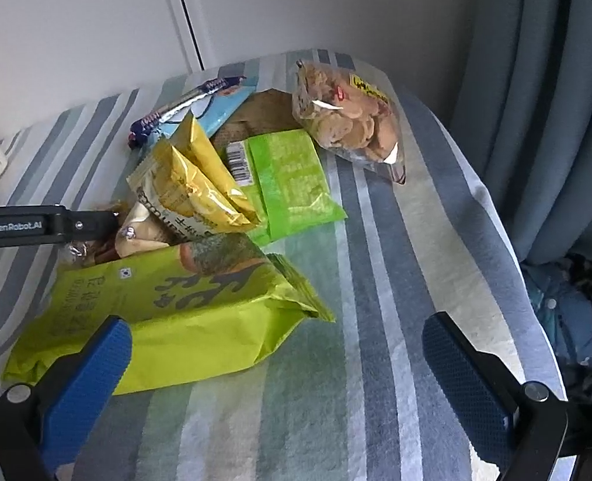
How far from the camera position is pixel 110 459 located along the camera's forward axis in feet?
0.388

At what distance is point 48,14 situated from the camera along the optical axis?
28.9 cm

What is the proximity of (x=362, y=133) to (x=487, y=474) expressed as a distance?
19.8cm

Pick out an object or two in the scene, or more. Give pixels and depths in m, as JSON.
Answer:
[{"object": "cookie bag", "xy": [348, 121], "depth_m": 0.211}, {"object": "flat green packet", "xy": [289, 180], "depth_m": 0.214}, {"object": "big lime-green bag", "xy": [173, 320], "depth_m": 0.126}]

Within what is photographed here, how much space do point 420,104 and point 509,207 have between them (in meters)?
0.191

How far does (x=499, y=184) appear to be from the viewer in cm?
38.1

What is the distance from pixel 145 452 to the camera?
0.397ft

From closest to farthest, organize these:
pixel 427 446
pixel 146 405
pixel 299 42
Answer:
pixel 427 446 < pixel 146 405 < pixel 299 42

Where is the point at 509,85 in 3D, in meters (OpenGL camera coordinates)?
(0.232, 0.159, -0.309)

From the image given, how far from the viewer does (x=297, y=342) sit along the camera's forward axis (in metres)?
0.155

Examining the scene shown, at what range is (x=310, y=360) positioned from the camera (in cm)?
14.7

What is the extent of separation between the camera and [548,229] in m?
0.358

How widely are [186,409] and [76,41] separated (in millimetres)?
429

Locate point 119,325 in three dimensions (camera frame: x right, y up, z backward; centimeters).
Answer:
(-5.5, -2.8, -10.2)

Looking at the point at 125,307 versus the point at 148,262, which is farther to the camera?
the point at 148,262

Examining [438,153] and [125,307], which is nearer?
[125,307]

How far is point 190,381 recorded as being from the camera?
0.465 feet

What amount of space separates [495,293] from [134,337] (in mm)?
163
